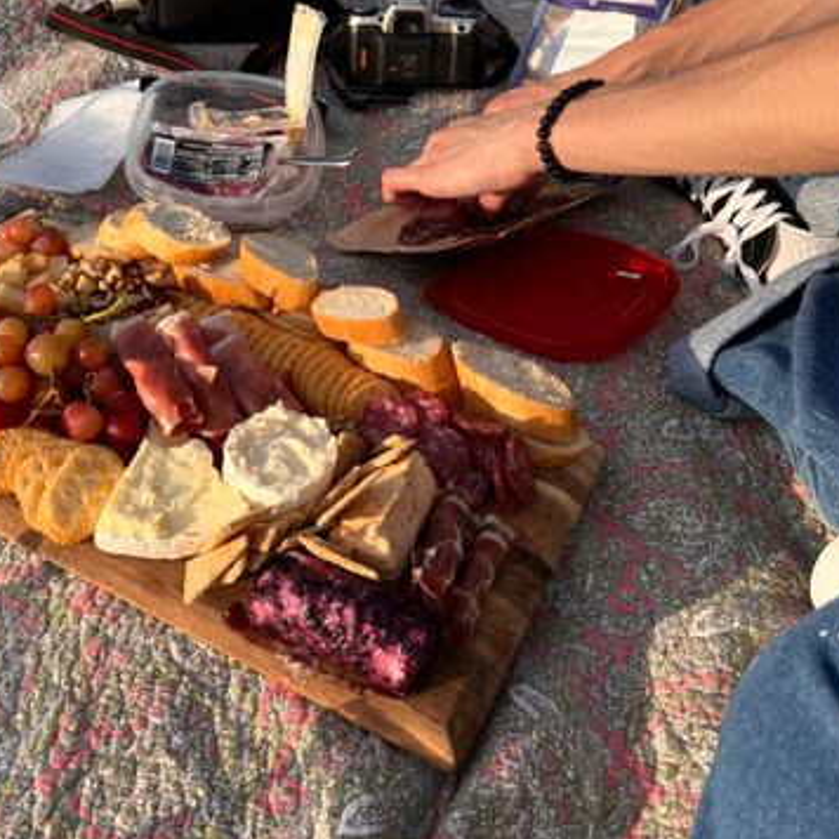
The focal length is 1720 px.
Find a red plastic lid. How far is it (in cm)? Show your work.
Location: (557, 293)
Edges: (425, 293), (675, 293)
Apparent size = 675 - 425 = 250 px
True size ≈ 16.3 cm
Depth = focal length × true size / apparent size = 1720 × 16.3 / 250 = 112.1 cm
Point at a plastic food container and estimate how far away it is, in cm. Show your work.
Location: (222, 147)
Edges: (133, 126), (321, 175)
Apparent size = √((321 - 133)² + (175 - 126)²) = 194 px
True size ≈ 13.5 cm
Depth = focal length × true size / apparent size = 1720 × 13.5 / 194 = 119.7 cm
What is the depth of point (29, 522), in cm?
92.7
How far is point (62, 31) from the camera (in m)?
1.376
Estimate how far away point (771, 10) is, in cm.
104.6
